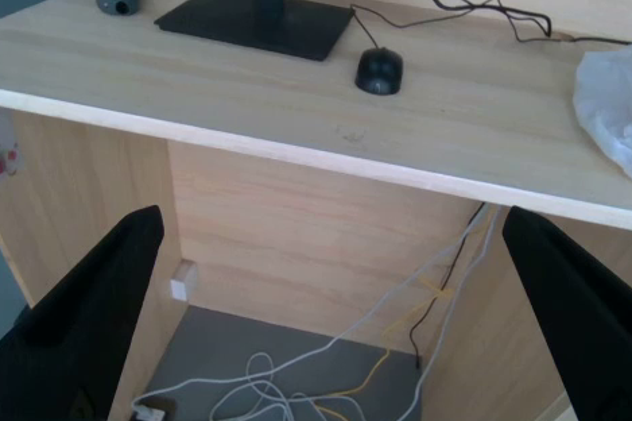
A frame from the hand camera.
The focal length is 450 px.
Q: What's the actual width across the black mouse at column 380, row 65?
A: Approximately 4.6 centimeters
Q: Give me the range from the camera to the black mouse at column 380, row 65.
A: Approximately 46.6 centimeters
